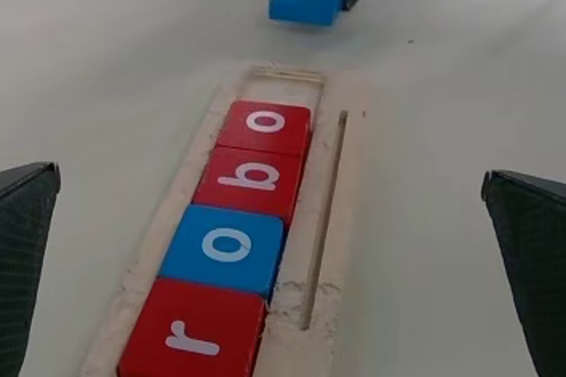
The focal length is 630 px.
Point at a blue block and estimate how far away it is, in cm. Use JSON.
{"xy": [226, 250], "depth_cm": 17.1}
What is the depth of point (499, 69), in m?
0.278
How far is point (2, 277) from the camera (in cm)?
7.5
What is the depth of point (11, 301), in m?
0.078
